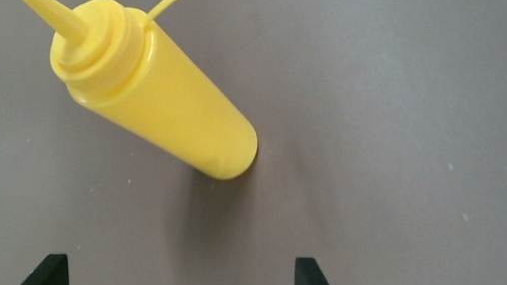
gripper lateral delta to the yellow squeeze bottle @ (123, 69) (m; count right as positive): -0.022
